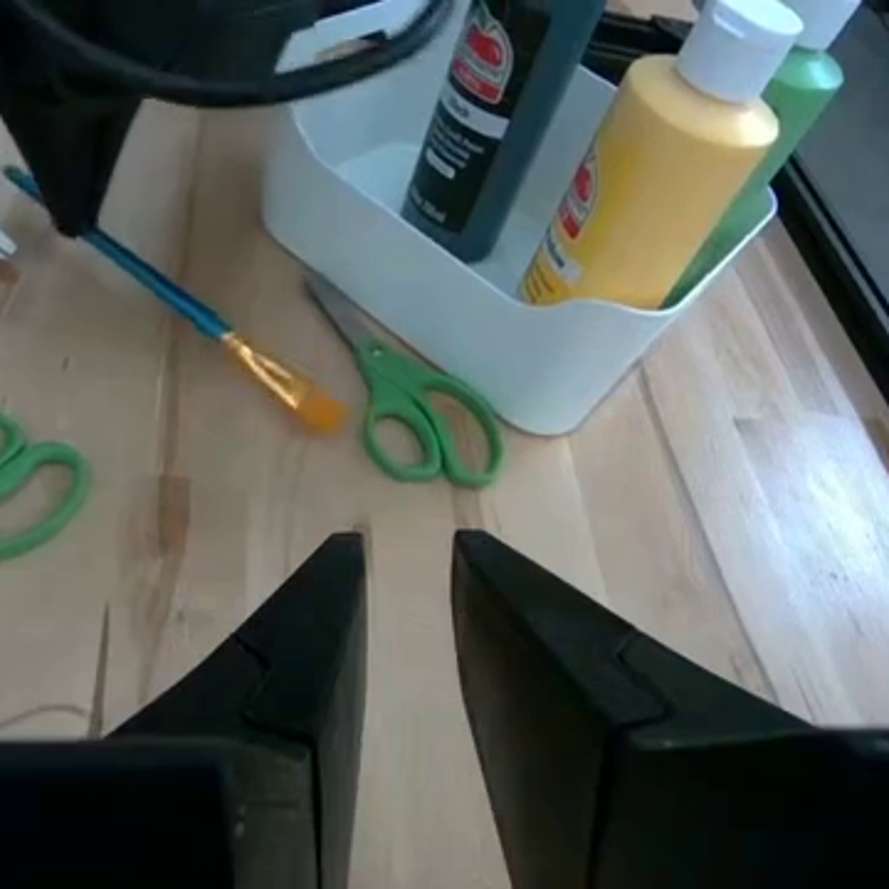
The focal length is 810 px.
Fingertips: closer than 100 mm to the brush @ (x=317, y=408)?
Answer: No
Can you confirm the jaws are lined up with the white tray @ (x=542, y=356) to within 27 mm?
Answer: No
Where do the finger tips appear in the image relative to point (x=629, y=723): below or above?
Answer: Above
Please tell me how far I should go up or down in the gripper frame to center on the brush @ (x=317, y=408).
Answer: 42 mm down
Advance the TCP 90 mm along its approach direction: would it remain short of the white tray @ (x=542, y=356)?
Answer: Yes
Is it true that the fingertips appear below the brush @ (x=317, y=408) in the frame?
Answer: Yes
